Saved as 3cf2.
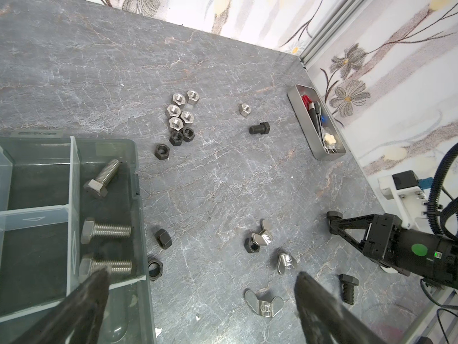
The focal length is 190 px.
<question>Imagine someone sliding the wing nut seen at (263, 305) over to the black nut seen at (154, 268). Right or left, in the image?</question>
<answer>Left.</answer>
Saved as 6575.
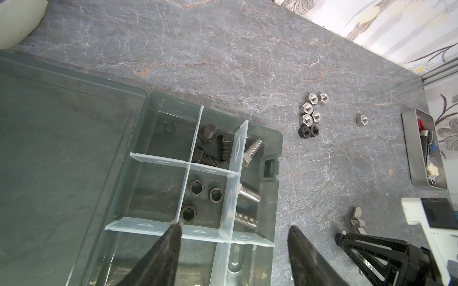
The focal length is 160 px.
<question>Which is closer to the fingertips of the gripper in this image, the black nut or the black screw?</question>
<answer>The black screw.</answer>
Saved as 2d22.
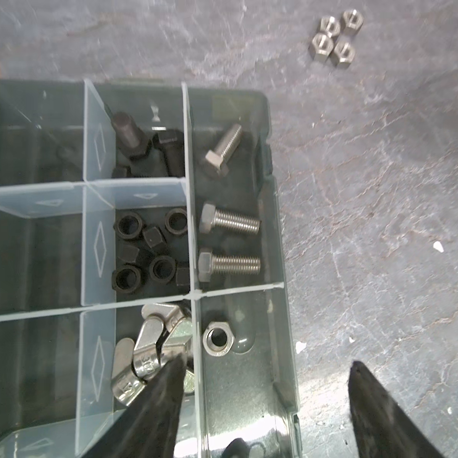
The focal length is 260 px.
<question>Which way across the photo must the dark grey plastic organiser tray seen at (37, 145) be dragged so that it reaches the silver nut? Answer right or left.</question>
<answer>Right.</answer>
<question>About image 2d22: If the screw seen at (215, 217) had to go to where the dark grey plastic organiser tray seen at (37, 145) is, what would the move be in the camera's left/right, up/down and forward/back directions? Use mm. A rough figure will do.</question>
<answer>Left 149 mm, up 55 mm and back 0 mm.</answer>
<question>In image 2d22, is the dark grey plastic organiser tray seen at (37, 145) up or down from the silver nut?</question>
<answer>Down.</answer>
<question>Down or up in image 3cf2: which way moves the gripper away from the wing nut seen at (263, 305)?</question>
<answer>Up.</answer>
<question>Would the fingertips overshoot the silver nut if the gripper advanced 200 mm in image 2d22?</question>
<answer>No.</answer>
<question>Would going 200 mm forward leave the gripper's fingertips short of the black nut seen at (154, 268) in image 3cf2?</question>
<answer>No.</answer>
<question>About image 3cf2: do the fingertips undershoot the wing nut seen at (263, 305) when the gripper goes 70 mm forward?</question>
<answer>Yes.</answer>
